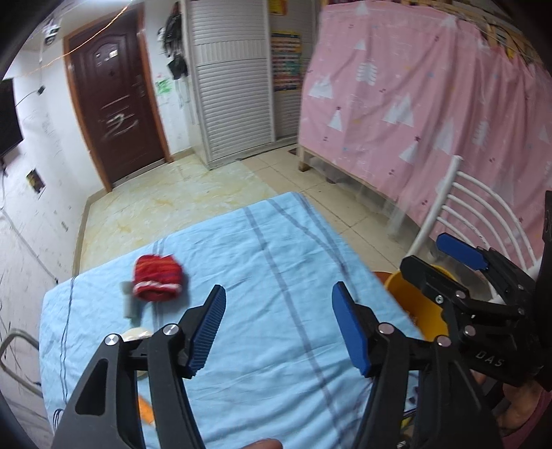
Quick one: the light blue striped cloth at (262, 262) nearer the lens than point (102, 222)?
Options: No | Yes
Yes
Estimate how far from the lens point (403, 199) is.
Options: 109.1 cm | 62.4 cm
109.1 cm
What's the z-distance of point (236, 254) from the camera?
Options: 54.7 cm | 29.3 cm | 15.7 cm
29.3 cm
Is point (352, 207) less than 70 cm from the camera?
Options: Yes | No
No
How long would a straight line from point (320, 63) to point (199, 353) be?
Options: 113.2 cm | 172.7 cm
172.7 cm
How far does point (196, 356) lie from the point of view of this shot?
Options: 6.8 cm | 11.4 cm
6.8 cm
